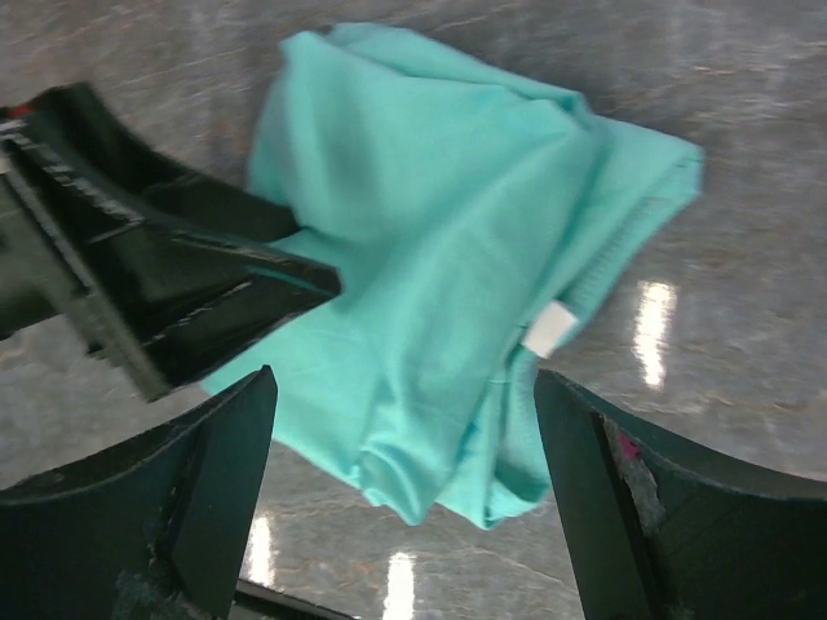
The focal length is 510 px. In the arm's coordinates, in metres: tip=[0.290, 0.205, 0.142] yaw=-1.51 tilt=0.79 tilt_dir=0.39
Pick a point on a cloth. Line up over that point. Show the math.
Cloth: pixel (463, 187)
Where the gripper would land: (466, 333)
Gap right in the image ~ -0.002 m
Gap up in the image ~ 0.064 m
Image right, in the arm's axes = (cos(yaw), sin(yaw)) = (cos(-1.51), sin(-1.51)) = (0.061, -0.998)
Image up, in the arm's axes = (-sin(yaw), cos(yaw)) = (0.998, 0.061)
Move = gap right * image right + gap up * image up = -0.002 * (0.061, -0.998) + 0.064 * (0.998, 0.061) = (0.064, 0.006) m
Goal = tip + move = (0.290, 0.205) + (0.064, 0.006) = (0.354, 0.211) m
Distance to move = sqrt(0.064**2 + 0.006**2) = 0.064 m
Lined up before the move (within 0.02 m)? 0.064 >= 0.02, so no
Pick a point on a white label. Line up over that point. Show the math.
White label: pixel (552, 323)
Where the gripper would land: (466, 333)
Gap right in the image ~ 0.036 m
Gap up in the image ~ 0.003 m
Image right, in the arm's axes = (cos(yaw), sin(yaw)) = (cos(-1.51), sin(-1.51)) = (0.061, -0.998)
Image up, in the arm's axes = (-sin(yaw), cos(yaw)) = (0.998, 0.061)
Move = gap right * image right + gap up * image up = 0.036 * (0.061, -0.998) + 0.003 * (0.998, 0.061) = (0.005, -0.036) m
Goal = tip + move = (0.290, 0.205) + (0.005, -0.036) = (0.295, 0.169) m
Distance to move = sqrt(0.005**2 + (-0.036)**2) = 0.036 m
Lined up before the move (within 0.02 m)? 0.036 >= 0.02, so no
